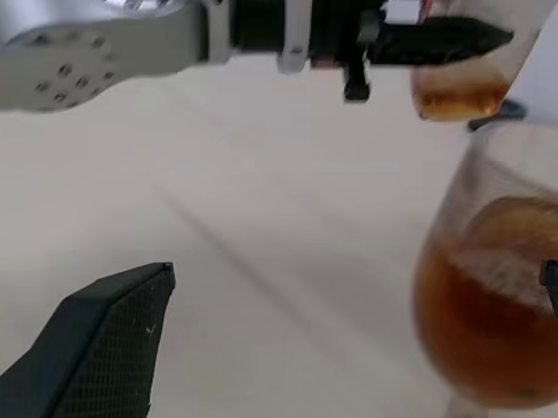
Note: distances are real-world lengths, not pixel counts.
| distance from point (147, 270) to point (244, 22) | 7.1 inches |
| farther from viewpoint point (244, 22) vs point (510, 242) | Point (244, 22) |
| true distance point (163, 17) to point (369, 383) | 8.6 inches |
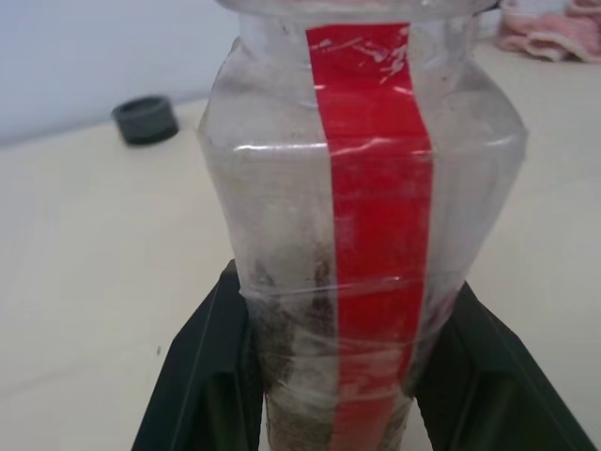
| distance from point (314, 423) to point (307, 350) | 0.7 inches |
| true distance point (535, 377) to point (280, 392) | 1.7 inches |
